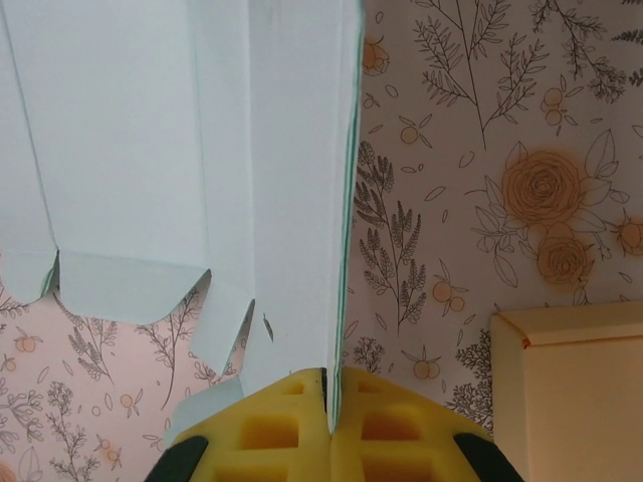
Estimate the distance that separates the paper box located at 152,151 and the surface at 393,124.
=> Approx. 0.132 meters
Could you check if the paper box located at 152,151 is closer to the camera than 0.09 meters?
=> No
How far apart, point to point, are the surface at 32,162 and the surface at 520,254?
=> Approx. 0.280 meters
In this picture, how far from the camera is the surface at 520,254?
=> Approx. 0.217 meters
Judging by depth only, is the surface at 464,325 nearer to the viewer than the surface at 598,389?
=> No
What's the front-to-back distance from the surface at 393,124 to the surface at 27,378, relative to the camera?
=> Approx. 0.038 meters
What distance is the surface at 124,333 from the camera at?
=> Approx. 0.244 meters
